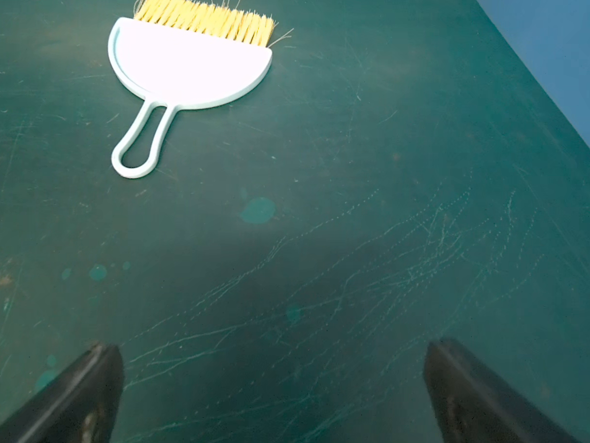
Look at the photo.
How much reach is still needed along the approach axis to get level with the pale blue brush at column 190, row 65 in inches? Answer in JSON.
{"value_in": 7.6}
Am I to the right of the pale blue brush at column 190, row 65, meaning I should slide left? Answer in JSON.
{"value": true}
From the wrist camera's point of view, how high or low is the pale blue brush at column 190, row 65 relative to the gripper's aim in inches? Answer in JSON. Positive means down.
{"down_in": -2.0}
